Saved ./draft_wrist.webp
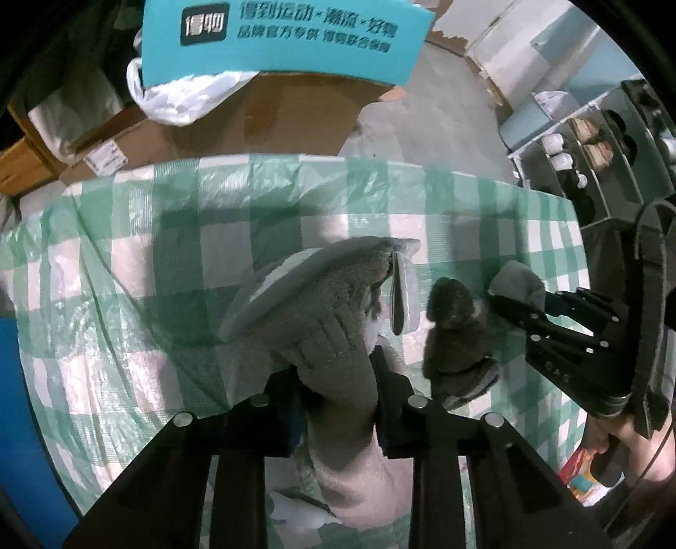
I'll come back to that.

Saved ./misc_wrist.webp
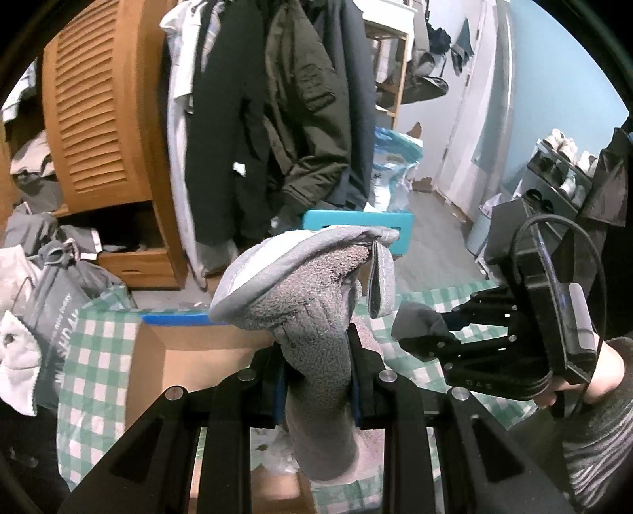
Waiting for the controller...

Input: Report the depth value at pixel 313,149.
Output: 53.3 centimetres
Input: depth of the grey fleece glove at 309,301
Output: 8.0 centimetres
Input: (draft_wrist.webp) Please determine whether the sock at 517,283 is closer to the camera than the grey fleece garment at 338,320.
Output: Nope
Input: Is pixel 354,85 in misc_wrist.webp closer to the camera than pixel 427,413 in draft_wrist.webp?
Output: Nope
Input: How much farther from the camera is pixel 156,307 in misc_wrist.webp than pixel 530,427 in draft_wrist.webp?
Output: 61.2 centimetres
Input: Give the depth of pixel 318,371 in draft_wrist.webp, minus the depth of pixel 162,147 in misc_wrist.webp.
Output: -49.0 centimetres
